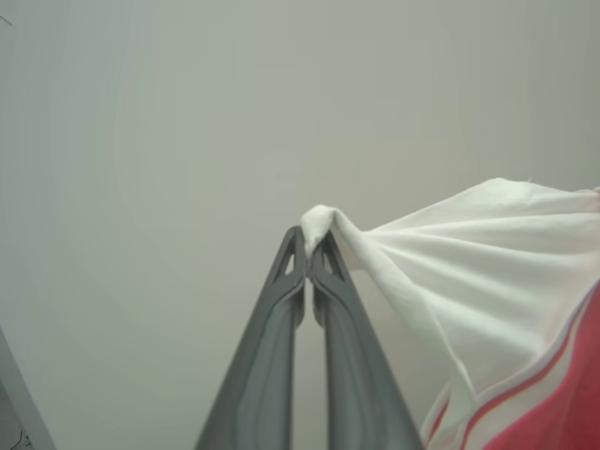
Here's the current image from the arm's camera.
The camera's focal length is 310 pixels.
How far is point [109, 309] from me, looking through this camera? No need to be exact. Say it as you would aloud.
Four hundred fourteen millimetres.
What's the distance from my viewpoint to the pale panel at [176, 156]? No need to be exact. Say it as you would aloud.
Four hundred six millimetres.
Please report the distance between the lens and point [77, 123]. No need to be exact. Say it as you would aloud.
Three hundred seventy-four millimetres.
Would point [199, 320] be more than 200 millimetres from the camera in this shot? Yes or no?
Yes.
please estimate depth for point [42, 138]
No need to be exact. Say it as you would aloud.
Three hundred sixty-seven millimetres.
